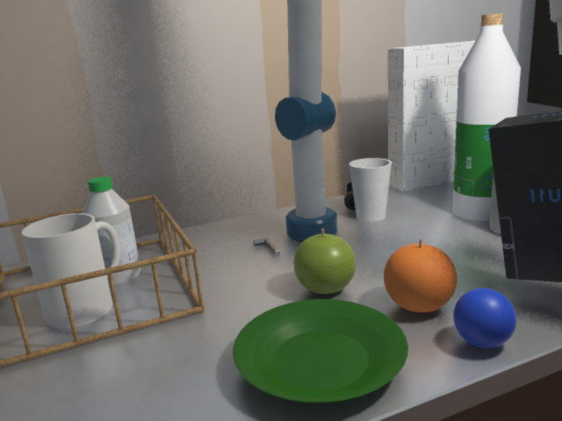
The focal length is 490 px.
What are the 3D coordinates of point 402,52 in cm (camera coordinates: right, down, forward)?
(21.7, -28.3, 88.3)

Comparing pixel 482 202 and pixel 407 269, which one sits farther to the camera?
pixel 482 202

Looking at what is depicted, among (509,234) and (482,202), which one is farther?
(482,202)

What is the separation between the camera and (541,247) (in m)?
0.517

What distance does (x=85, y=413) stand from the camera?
1.430 ft

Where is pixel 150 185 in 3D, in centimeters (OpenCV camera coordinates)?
(-27.3, -5.2, 103.7)

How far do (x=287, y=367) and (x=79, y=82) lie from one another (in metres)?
0.717

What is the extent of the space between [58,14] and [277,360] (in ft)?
2.478

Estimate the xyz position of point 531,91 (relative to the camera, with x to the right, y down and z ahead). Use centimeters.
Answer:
(61.8, -29.3, 121.8)

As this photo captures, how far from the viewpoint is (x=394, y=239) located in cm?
74.8

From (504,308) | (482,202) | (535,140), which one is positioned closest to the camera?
(504,308)

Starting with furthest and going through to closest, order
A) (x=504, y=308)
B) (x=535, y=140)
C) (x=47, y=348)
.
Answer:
(x=47, y=348) > (x=535, y=140) > (x=504, y=308)

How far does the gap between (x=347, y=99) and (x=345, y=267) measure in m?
0.675

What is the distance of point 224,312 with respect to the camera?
0.582m

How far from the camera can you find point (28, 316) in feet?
1.997

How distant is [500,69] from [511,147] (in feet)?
0.878

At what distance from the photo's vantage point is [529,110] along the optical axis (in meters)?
1.393

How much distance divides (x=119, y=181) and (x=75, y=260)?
47.9 centimetres

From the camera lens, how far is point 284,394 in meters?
0.412

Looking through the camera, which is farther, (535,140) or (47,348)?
(47,348)

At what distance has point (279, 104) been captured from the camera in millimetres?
718

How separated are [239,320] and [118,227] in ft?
0.717

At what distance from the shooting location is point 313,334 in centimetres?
51.8
